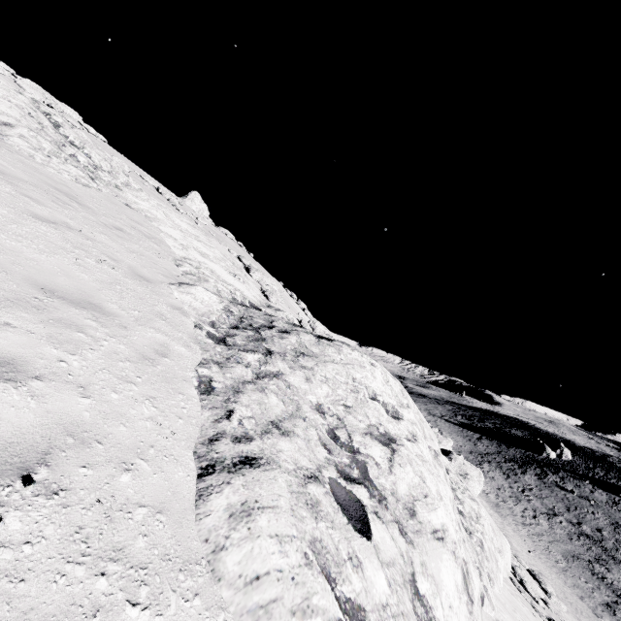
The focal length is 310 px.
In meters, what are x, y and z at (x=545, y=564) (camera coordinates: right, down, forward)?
(19.82, 21.37, 26.16)

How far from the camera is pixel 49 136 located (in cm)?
1220

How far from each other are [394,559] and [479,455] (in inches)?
2246

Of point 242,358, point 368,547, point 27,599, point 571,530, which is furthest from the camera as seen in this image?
point 571,530

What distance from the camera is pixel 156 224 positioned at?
13055 mm

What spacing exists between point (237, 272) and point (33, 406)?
12.8 meters

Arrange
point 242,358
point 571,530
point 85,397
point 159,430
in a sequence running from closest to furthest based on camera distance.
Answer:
point 85,397 → point 159,430 → point 242,358 → point 571,530

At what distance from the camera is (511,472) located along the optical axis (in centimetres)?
4738

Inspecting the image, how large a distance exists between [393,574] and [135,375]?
474cm

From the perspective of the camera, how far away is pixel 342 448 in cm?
620

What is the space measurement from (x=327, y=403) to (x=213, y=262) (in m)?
9.25

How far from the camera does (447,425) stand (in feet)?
208

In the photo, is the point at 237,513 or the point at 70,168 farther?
the point at 70,168

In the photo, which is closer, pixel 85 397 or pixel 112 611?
pixel 112 611

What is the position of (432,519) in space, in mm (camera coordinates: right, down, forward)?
(2372, 4072, 6047)

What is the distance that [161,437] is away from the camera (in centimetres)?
390

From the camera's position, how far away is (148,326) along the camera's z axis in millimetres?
5777

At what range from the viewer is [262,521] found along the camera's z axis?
351 centimetres

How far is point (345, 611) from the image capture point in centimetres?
339

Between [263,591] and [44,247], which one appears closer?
[263,591]

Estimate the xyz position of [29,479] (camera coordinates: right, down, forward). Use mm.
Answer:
(-2322, 1399, 2566)

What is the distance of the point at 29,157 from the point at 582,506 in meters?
63.0

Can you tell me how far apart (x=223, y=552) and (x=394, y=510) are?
3789mm
